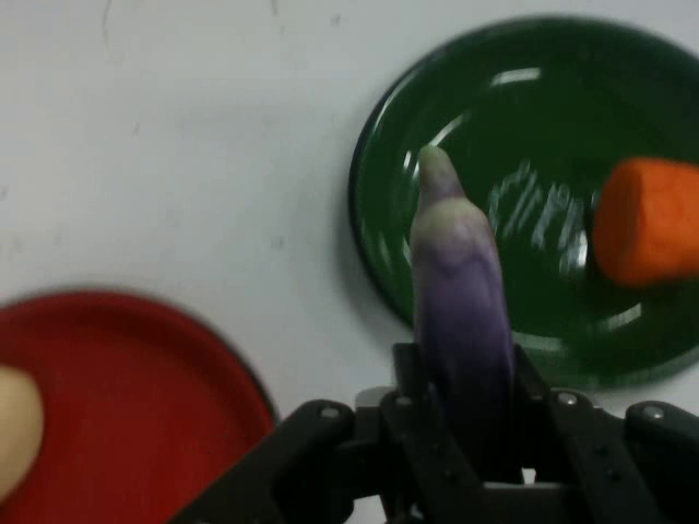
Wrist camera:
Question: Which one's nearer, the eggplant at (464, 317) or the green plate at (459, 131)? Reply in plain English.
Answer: The nearer one is the eggplant.

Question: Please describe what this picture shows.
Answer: A black robotic gripper holds a purple eggplant above a white surface, near a green plate bearing an orange object and a red plate bearing a pale yellowish object.

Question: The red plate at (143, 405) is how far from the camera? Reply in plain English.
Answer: About 35.3 centimetres from the camera.

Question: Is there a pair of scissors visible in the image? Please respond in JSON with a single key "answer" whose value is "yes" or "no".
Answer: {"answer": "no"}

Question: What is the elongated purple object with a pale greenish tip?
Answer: An eggplant

